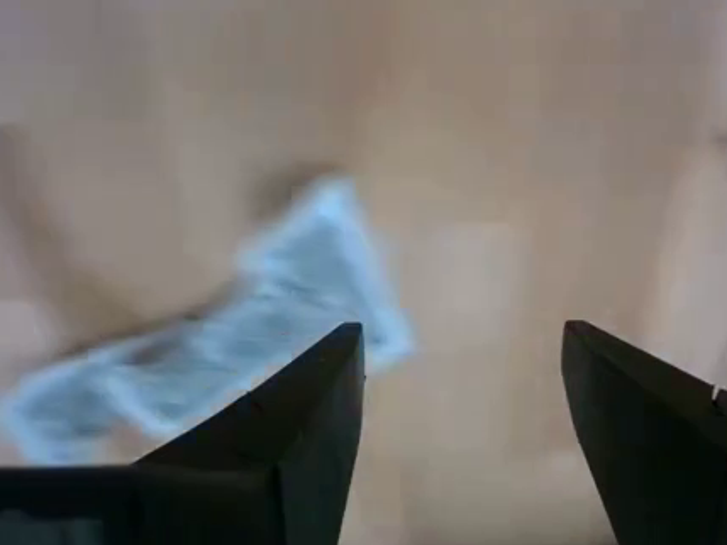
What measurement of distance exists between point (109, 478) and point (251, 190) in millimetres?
109

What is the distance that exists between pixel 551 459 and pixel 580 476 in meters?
0.019

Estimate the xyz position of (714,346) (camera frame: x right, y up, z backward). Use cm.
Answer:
(12.1, -2.6, -17.7)

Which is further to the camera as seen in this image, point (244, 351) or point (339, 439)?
point (244, 351)

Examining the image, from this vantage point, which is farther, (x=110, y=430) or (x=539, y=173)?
(x=110, y=430)

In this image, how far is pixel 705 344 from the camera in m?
0.177

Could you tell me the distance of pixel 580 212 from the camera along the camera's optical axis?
147mm

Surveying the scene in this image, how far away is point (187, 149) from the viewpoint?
0.134 m

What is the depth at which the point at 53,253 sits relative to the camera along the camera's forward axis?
0.149m

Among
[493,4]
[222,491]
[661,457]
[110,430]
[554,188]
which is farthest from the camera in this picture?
[110,430]

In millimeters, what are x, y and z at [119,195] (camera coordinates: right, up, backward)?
(-58, 19, -140)

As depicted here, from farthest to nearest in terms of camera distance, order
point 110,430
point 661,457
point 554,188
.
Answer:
1. point 110,430
2. point 554,188
3. point 661,457

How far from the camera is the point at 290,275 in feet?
0.480

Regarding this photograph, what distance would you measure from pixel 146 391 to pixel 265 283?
1.89 inches

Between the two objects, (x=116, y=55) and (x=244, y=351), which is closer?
(x=116, y=55)

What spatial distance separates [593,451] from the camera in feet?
0.294

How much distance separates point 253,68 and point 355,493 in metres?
0.158

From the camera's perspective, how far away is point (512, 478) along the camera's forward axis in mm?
214

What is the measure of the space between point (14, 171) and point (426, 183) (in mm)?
97

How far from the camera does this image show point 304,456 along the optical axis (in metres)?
0.068

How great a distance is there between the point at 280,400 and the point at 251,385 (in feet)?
0.328

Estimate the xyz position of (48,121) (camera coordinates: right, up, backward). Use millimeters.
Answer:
(-69, 34, -130)

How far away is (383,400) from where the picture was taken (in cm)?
18.5
